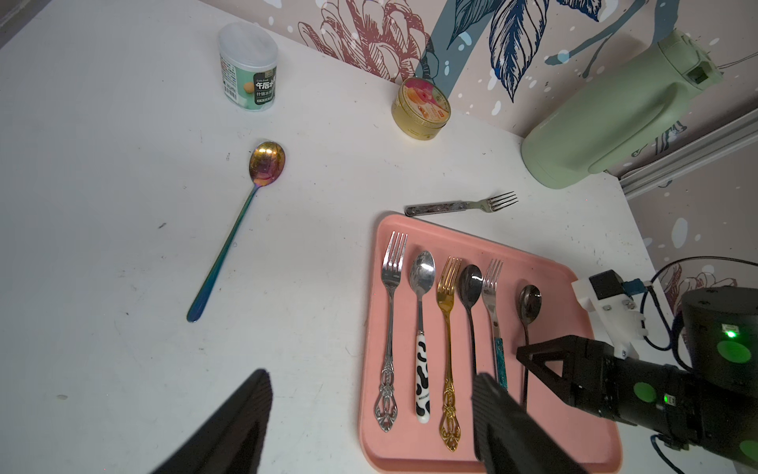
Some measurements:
What is the current distance between the fingertips and the fork located at column 385, row 409?
=> Close to 0.223 m.
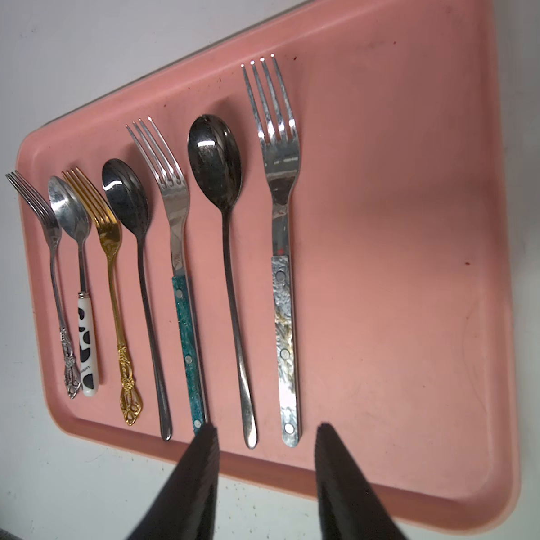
What is the current distance between the fingertips and the pink tray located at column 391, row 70?
=> Close to 0.176 m.
